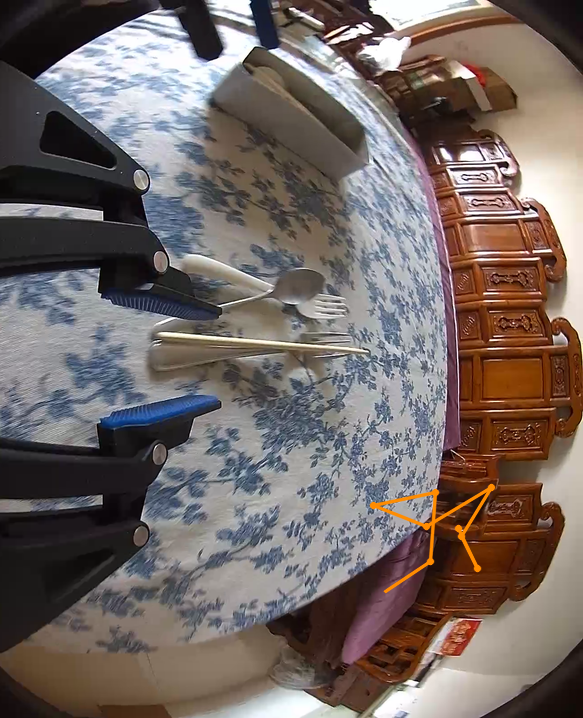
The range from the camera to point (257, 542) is 19.6 cm.
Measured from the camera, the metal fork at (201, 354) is 18.1 cm away.
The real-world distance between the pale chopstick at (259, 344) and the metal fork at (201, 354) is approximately 4.3 cm.
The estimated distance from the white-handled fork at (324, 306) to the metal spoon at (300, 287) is 5.4 cm.
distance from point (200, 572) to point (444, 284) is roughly 116.9 cm
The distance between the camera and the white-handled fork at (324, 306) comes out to 26.6 cm.
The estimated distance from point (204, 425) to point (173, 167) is 19.9 cm.
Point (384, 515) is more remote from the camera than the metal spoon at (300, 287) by 11.4 cm.
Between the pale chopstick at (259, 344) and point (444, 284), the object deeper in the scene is point (444, 284).
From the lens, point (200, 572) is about 16.0 cm away.
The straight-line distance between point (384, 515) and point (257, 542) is 23.1 cm.
